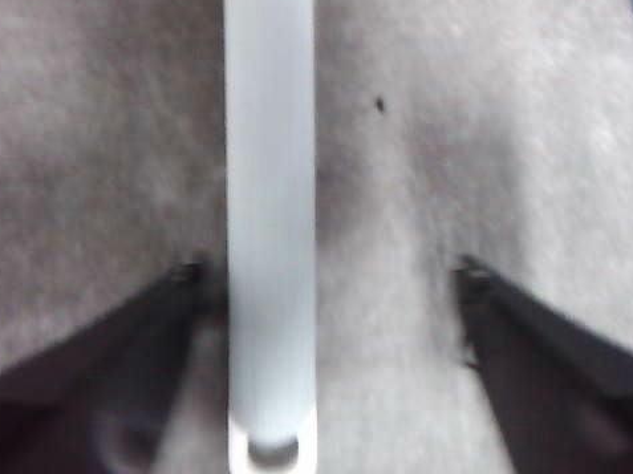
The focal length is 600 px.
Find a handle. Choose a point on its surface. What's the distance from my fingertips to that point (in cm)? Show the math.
Where the fingertips would meet: pixel (334, 301), depth ≈ 12.3 cm
Handle: pixel (268, 157), depth ≈ 12.3 cm
Ahead = object depth - fingertip depth = 12.3 - 12.3 = 0.0 cm
Right of the fingertips ≈ -1.4 cm
Down from the fingertips ≈ -2.9 cm
Straight-line distance = √(ahead² + right² + down²) = √(0.0² + (-1.4)² + (-2.9)²) = 3.2 cm
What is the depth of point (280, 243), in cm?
12.3
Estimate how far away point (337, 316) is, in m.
0.144
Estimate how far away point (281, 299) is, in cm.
12.3
